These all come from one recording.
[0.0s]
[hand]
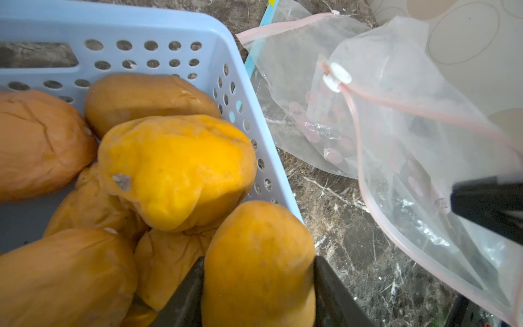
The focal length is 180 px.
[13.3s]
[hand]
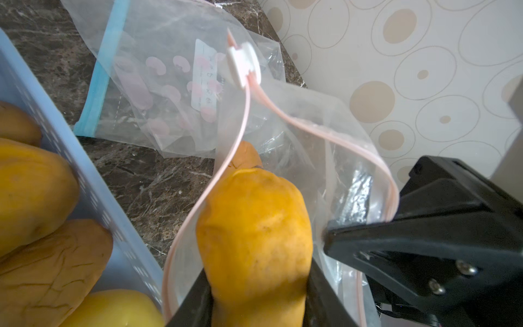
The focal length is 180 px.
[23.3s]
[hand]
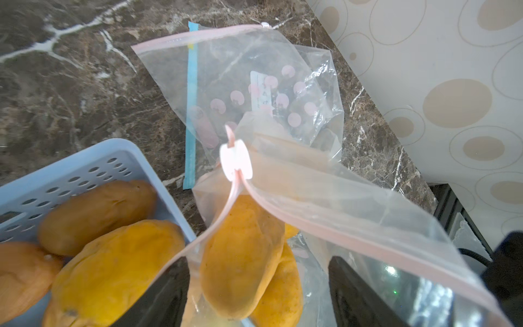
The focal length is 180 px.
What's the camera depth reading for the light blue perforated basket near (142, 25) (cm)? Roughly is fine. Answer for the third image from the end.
From where the picture was taken, the light blue perforated basket near (142, 25) is about 11 centimeters away.
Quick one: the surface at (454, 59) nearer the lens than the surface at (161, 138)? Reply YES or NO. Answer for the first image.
NO
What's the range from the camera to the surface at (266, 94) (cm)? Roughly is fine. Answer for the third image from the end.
The surface at (266, 94) is at a depth of 24 centimeters.
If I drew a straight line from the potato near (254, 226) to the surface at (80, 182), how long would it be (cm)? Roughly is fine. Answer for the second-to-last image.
The surface at (80, 182) lies at a distance from the potato near (254, 226) of about 14 centimeters.
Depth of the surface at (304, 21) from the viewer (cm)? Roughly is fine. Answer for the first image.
Measured from the camera, the surface at (304, 21) is 31 centimeters away.
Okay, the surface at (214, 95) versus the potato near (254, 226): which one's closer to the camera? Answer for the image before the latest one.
The nearer to the camera, of the surface at (214, 95) and the potato near (254, 226), is the potato near (254, 226).
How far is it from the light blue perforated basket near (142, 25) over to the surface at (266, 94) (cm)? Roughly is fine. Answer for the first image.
A straight line from the light blue perforated basket near (142, 25) to the surface at (266, 94) would be 15 centimeters long.
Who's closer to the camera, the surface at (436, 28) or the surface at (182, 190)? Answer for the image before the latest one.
Between the surface at (436, 28) and the surface at (182, 190), the one that comes first in depth is the surface at (182, 190).
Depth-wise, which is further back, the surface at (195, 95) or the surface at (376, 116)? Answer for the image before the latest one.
Seen from the camera, of the surface at (195, 95) and the surface at (376, 116) the further one is the surface at (376, 116).
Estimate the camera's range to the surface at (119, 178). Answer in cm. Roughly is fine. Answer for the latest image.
The camera sees the surface at (119, 178) at a depth of 19 centimeters.
